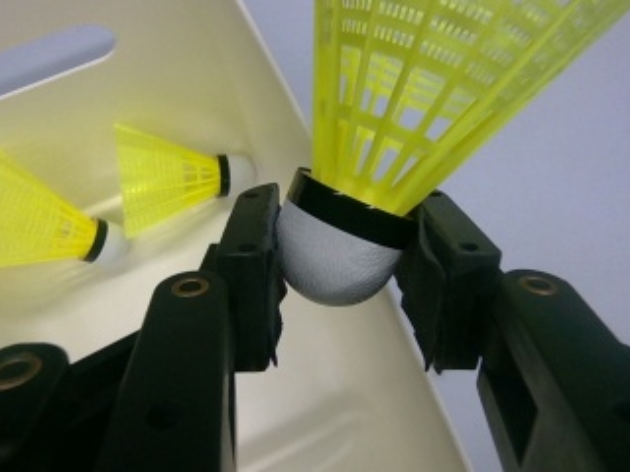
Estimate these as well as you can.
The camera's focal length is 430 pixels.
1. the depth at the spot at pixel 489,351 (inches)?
3.2 inches
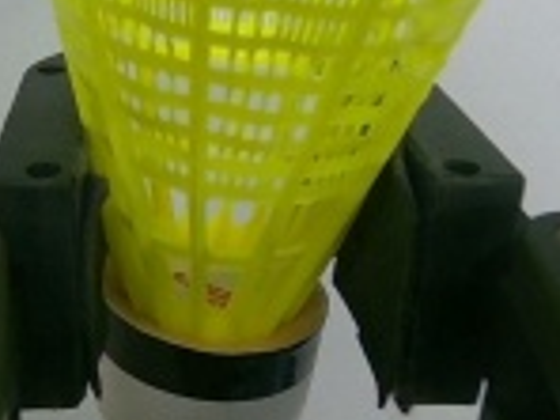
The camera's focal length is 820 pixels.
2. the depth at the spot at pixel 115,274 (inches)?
3.6 inches
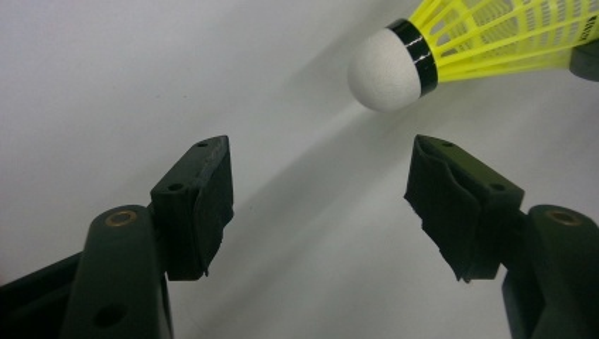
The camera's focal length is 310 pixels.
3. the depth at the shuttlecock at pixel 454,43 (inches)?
3.7 inches
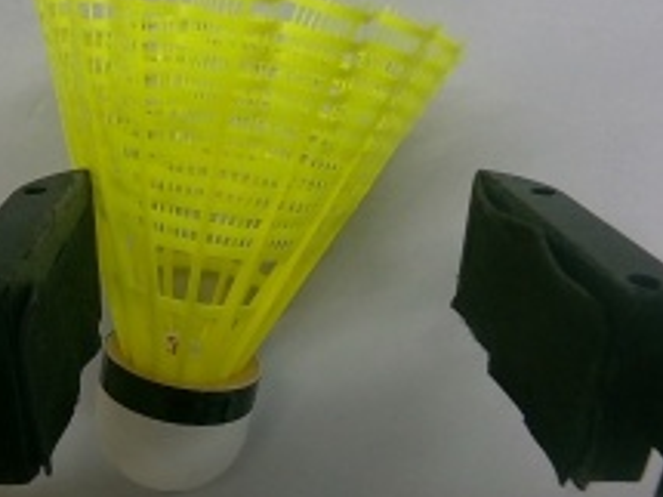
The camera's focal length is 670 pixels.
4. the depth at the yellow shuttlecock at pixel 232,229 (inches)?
3.7 inches
